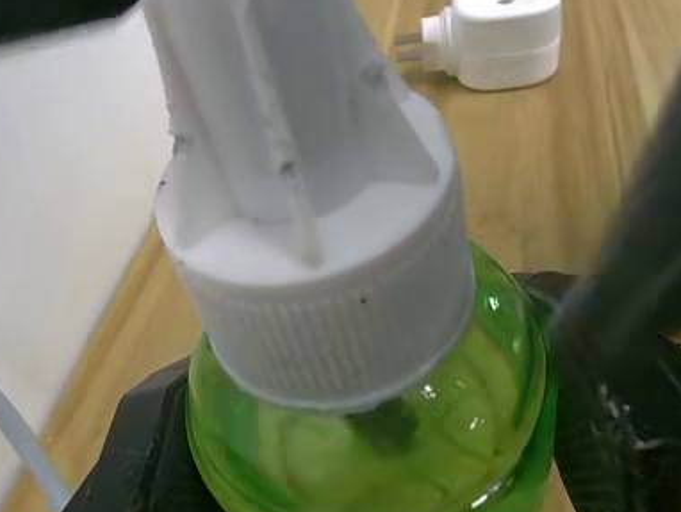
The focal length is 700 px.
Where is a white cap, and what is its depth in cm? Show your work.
Location: (312, 222)
Endpoints: (173, 156), (441, 121)
Size in pixels = sqrt((441 - 173)^2 + (156 - 121)^2) = 270 px
Real size: about 2.4 cm
Depth = focal length * real size / size in pixels = 700 * 2.4 / 270 = 6.2 cm
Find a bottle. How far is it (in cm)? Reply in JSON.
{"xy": [373, 393], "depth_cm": 6.5}
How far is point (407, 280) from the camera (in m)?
0.06
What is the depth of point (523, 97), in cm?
36.6
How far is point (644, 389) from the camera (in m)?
0.07
